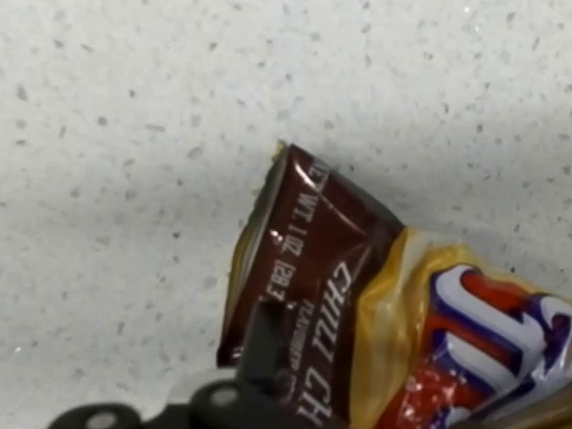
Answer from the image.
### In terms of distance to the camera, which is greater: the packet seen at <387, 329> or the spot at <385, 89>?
The spot at <385, 89>

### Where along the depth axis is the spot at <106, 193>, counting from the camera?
19.1 cm

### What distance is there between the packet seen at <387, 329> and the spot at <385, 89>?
6.9 cm

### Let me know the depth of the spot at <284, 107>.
19.1 cm

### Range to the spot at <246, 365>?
12.7 cm

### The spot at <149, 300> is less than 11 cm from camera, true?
No

